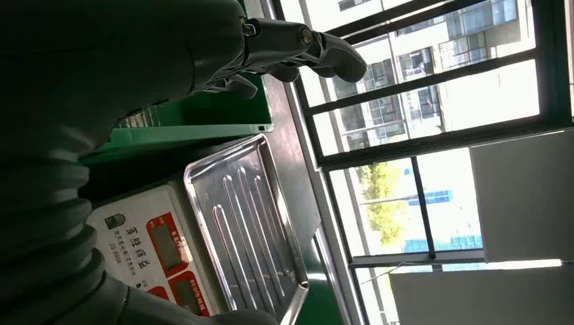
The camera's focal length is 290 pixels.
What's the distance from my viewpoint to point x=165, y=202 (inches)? Around 11.8 inches.
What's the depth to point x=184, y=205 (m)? Maybe 0.311 meters.
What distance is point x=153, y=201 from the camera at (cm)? Roughly 29.4 centimeters from the viewpoint.
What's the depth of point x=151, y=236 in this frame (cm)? Roughly 29.0 centimeters from the viewpoint.
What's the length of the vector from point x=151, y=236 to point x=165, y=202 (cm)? The distance is about 3.6 centimeters.
